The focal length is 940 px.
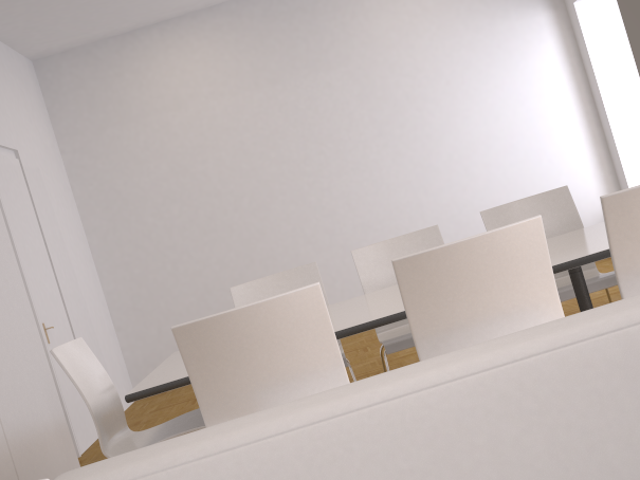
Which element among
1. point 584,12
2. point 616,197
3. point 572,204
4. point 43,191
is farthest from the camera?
point 584,12

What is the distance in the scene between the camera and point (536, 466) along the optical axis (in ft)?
3.87

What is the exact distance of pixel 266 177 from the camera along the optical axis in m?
9.26

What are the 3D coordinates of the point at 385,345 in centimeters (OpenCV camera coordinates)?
(31, 49, 440)

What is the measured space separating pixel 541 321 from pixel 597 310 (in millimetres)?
1654

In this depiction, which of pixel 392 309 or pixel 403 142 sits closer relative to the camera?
pixel 392 309

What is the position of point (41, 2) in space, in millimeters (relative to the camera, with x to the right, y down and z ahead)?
(-2256, -1925, 7582)

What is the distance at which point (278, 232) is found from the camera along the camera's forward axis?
9.26m

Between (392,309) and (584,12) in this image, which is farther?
(584,12)

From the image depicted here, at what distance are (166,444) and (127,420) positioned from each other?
6.97 meters

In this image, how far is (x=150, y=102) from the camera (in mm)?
9236

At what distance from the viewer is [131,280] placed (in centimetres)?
924

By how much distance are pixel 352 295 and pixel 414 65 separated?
235 cm

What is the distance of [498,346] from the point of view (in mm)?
1259

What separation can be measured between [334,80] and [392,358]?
3.36 meters

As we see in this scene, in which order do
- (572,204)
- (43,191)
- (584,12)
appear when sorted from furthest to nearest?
(584,12)
(43,191)
(572,204)

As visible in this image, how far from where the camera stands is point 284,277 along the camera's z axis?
4.90 meters

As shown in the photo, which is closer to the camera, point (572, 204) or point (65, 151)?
point (572, 204)

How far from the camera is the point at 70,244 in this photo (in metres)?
8.52

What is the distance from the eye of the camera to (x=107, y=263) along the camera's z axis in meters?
9.24

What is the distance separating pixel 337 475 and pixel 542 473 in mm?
256

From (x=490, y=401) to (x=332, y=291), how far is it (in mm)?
8082

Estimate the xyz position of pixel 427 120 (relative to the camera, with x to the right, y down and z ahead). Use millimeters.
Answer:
(1061, -1182, 9279)
